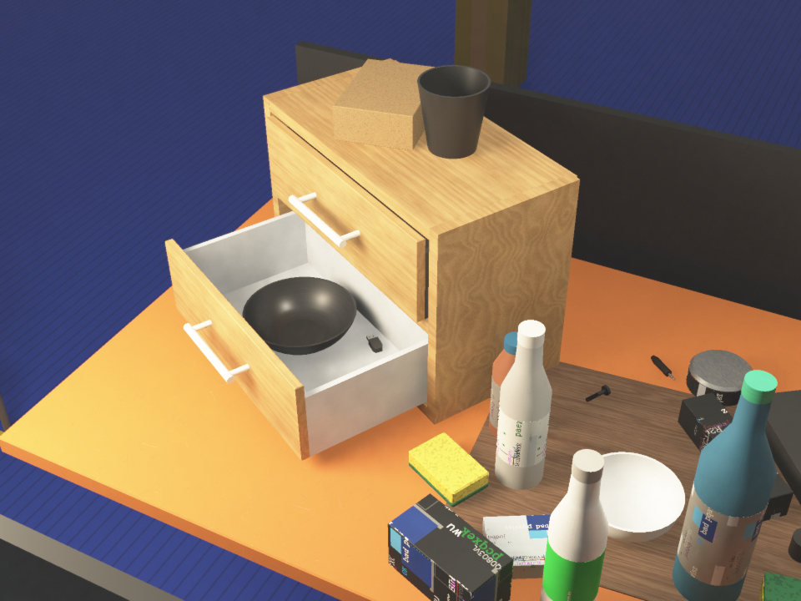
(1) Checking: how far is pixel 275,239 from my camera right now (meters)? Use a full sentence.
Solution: Pixel 275,239 lies at roughly 1.58 meters from the camera.
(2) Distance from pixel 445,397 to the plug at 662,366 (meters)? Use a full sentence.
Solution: A string stretched from the plug at 662,366 to pixel 445,397 would measure 0.32 meters.
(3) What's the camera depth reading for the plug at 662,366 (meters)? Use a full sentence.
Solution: The camera sees the plug at 662,366 at a depth of 1.46 meters.
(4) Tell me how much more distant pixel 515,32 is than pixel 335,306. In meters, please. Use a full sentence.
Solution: From the viewpoint, pixel 515,32 is farther than pixel 335,306 by approximately 2.52 meters.
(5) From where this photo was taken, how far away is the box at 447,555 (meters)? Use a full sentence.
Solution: The estimated depth of the box at 447,555 from the camera is 1.13 meters.
